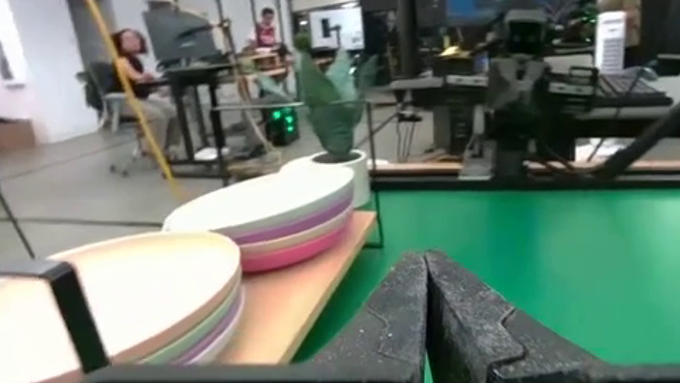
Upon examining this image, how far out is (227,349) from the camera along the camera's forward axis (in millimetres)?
330

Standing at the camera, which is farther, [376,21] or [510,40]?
[376,21]

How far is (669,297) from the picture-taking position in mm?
387

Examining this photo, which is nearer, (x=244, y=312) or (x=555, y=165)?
(x=244, y=312)

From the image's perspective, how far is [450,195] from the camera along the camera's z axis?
2.356 feet

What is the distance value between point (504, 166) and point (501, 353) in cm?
70.7

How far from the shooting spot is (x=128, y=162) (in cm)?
502.2

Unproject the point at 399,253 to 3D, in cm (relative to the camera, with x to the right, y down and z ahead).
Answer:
(7.3, 7.4, 54.6)

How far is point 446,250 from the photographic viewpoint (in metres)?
0.54

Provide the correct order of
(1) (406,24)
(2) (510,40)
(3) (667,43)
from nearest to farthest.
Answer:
(2) (510,40) → (1) (406,24) → (3) (667,43)

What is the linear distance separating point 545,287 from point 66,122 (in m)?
6.14

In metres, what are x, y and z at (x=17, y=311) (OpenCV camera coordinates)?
(-0.217, 0.082, 0.330)

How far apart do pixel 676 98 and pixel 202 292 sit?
101.1cm

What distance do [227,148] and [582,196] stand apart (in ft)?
14.77

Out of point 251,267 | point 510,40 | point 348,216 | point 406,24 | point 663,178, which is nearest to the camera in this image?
point 251,267

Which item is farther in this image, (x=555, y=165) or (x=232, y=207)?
(x=555, y=165)

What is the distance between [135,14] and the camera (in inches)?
202.53

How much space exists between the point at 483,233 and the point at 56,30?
605.9cm

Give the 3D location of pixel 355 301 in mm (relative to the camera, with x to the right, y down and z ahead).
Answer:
(17, 109, 457)

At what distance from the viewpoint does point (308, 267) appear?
1.440ft

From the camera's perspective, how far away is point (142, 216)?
3.35 m

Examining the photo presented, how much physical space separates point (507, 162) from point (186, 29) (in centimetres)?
393.8

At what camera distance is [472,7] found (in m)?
0.97
